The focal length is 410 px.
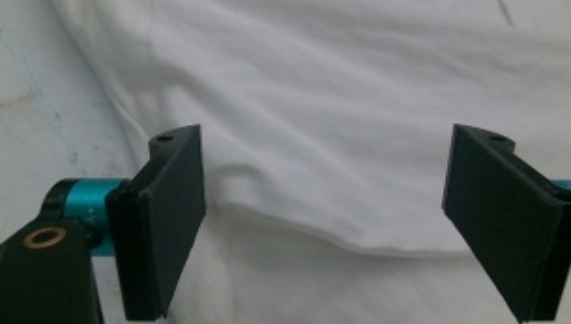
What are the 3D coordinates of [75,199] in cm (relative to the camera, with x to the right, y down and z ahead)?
(-4.0, 0.7, 7.7)

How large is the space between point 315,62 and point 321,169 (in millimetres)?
67

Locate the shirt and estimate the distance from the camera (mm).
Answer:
(343, 66), 215 mm

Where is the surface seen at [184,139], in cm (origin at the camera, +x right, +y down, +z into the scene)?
(-2.3, -0.5, 9.5)

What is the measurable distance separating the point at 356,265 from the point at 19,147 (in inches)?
5.58

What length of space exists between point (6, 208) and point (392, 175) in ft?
0.501

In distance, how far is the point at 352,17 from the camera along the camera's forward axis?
23.9cm

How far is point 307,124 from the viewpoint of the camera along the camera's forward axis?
0.621 feet

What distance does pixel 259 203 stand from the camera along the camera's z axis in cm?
16.4

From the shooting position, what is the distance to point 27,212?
0.150 m

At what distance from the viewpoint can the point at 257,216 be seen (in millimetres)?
161

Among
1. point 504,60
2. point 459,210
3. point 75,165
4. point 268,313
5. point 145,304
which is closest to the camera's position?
point 145,304

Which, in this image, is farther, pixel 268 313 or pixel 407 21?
pixel 407 21

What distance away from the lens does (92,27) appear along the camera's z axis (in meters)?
0.207

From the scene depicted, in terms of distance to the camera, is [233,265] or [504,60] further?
[504,60]

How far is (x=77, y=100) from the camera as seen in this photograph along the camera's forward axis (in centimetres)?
18.0

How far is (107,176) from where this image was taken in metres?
0.162

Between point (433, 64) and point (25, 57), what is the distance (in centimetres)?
20.9
